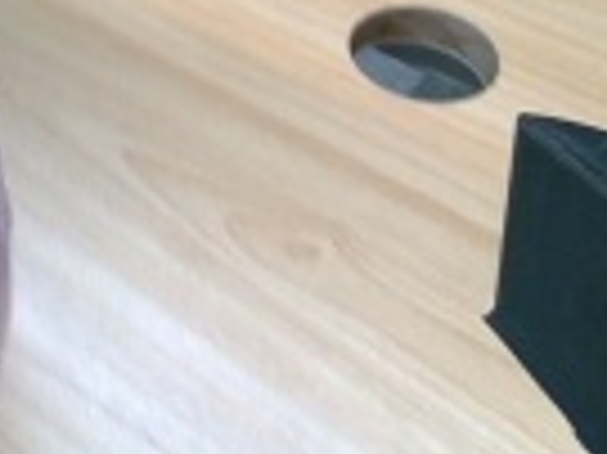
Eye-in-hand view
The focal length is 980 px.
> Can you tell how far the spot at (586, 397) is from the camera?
95 millimeters
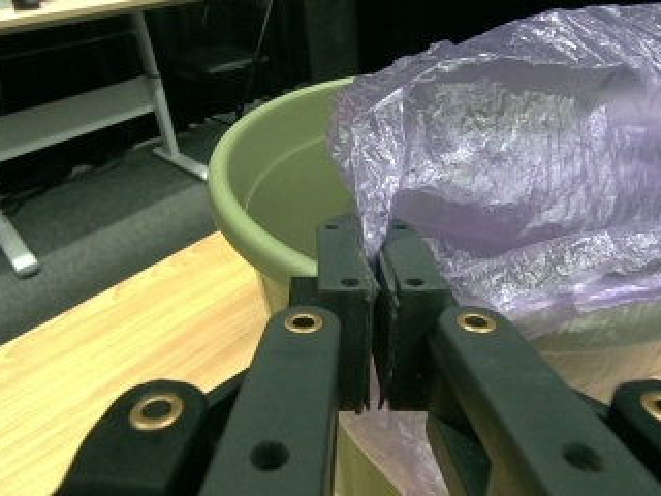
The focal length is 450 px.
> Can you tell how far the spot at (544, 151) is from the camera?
138 millimeters
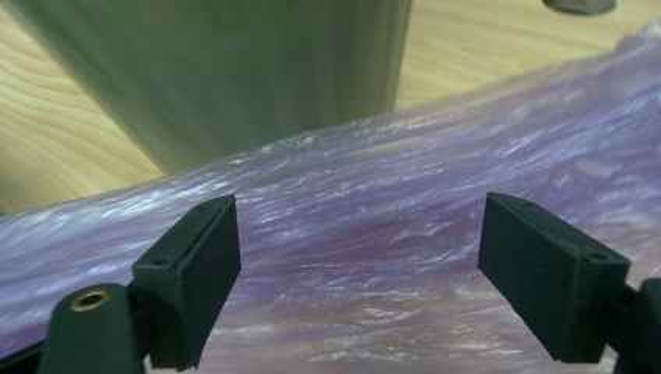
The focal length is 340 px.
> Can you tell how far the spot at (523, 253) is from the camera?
79 millimeters
